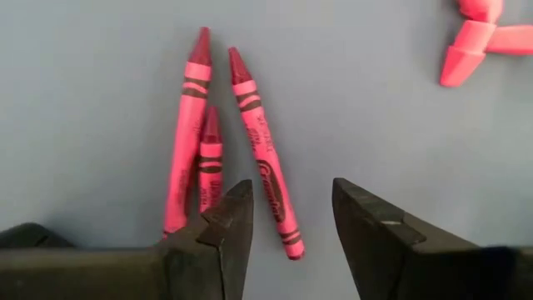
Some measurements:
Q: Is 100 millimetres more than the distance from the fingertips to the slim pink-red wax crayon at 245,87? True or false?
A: True.
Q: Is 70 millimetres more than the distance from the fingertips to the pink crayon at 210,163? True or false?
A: True.
